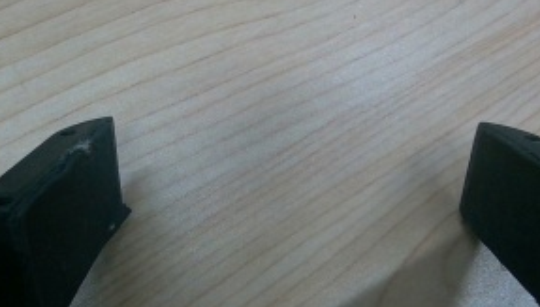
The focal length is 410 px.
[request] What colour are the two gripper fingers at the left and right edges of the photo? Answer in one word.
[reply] Black
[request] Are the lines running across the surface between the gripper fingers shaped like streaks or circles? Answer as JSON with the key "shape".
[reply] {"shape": "streaks"}
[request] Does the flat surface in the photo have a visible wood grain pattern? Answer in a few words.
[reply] Yes, it does.
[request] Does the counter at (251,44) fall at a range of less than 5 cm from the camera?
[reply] No.
